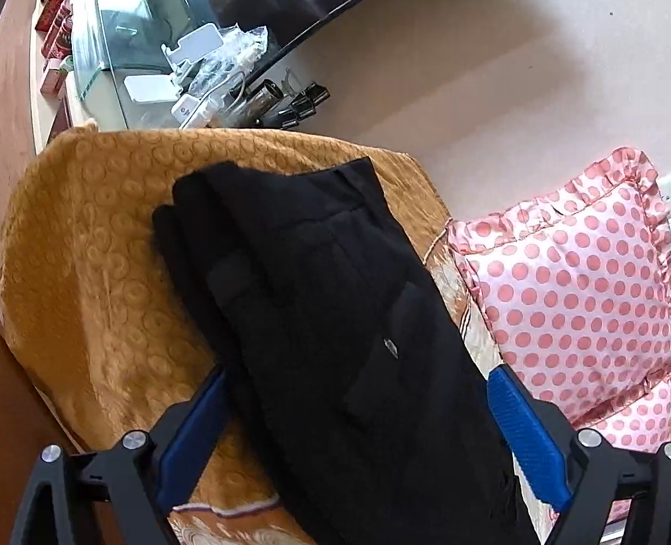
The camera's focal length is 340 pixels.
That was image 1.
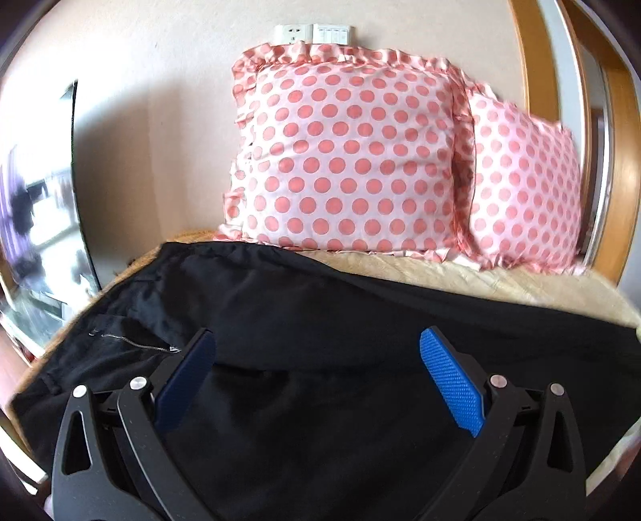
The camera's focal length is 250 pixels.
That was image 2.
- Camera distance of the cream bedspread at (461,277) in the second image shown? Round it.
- 37 cm
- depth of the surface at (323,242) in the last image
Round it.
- 43 cm
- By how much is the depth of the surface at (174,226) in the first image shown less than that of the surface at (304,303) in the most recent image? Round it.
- 16 cm
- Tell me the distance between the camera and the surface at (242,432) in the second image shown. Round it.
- 14 cm
